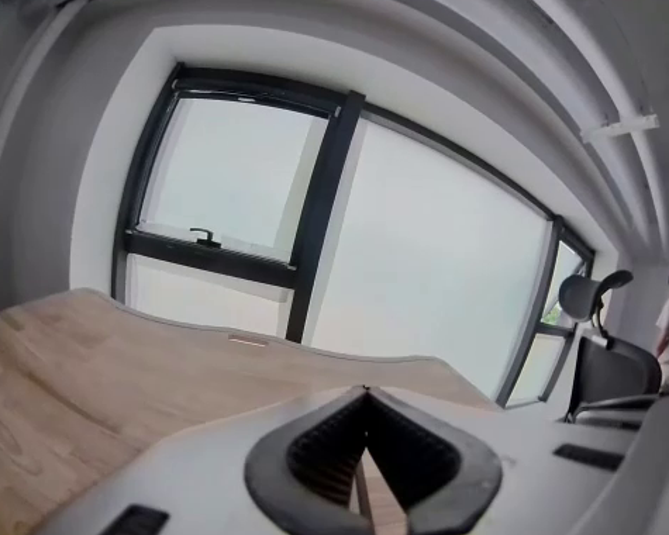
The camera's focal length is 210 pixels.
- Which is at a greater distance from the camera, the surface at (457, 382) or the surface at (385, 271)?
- The surface at (385, 271) lies farther out.
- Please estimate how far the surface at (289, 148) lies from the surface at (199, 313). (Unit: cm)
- They're about 88.6 centimeters apart.
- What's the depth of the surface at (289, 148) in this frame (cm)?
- Somewhere near 93.0 centimeters.
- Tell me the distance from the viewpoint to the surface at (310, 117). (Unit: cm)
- That's 91.6 centimeters.
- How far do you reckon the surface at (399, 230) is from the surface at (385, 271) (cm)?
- Looks like 22.2 centimeters.
